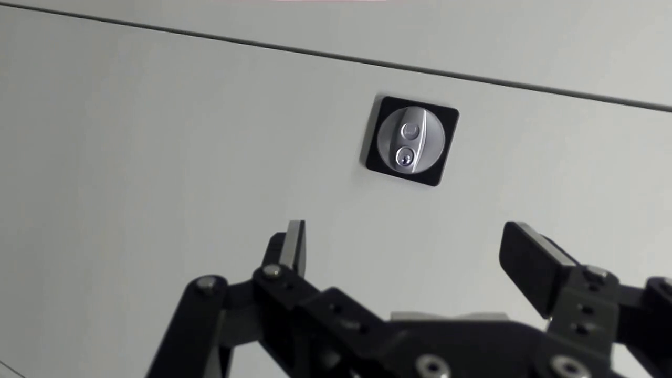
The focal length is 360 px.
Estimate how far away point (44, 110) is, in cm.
61.7
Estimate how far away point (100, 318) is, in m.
0.57
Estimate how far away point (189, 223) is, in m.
0.51
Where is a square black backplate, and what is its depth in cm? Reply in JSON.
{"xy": [428, 177], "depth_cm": 39.7}
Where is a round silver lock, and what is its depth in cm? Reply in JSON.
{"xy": [411, 134], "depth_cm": 39.1}
